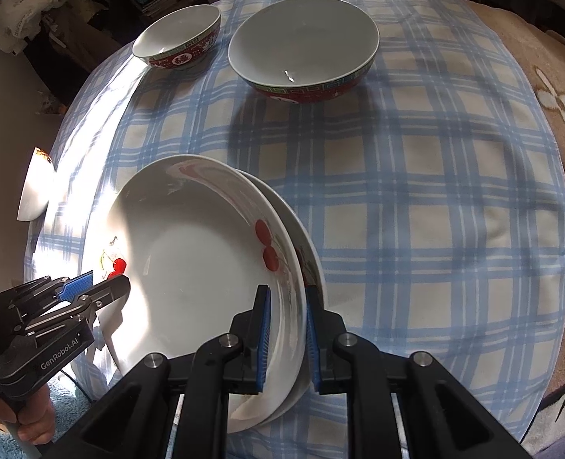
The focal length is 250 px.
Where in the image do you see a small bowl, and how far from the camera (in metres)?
(178,36), 0.235 metres

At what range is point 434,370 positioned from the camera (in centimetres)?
5.6

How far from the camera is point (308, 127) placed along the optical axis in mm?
176

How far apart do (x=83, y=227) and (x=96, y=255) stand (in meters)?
0.125

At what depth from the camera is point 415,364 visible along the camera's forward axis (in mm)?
61

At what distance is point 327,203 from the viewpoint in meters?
0.161

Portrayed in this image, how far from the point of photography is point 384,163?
0.153 m

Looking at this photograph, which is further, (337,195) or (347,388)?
(337,195)

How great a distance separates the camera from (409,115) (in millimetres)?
151

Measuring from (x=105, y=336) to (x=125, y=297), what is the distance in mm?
41

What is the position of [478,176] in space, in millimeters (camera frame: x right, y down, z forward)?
(137, -37, 130)

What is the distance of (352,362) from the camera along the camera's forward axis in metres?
0.066

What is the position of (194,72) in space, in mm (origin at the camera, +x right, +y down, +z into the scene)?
(-101, -180, 228)

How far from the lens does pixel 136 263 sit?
182 mm

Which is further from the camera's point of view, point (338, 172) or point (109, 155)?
point (109, 155)

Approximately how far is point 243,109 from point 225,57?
0.093 meters

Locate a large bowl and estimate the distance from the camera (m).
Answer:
(304, 44), 0.163 m

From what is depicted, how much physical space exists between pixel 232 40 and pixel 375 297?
8.44 inches
